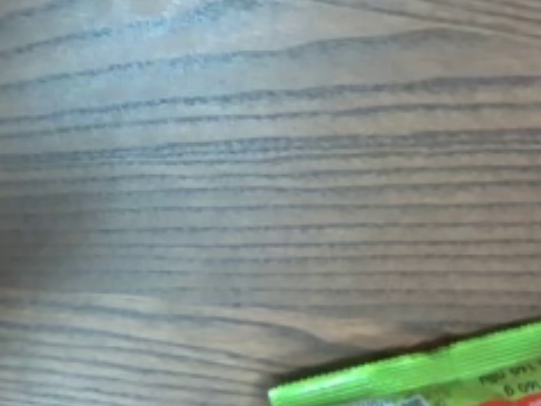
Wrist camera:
> Work out how far point (324, 262) is from the camera's viewpoint. Use centimeters.
30.9
> Work out how far point (388, 354) is from the camera's viewpoint. Use centimeters.
32.6
> Work out how far point (422, 391) is from the camera's viewpoint. Use centimeters.
32.7
> Work out how far point (212, 196) is from the camera's viewpoint. Use centimeters.
28.8
> Work out how far point (205, 198) is from the camera's viewpoint. Use centimeters.
28.7
> Work out how far point (351, 278) is from the camera's viewpoint. Use centimeters.
31.4
> Estimate how far from the lens point (17, 102) is. Use centimeters.
25.6
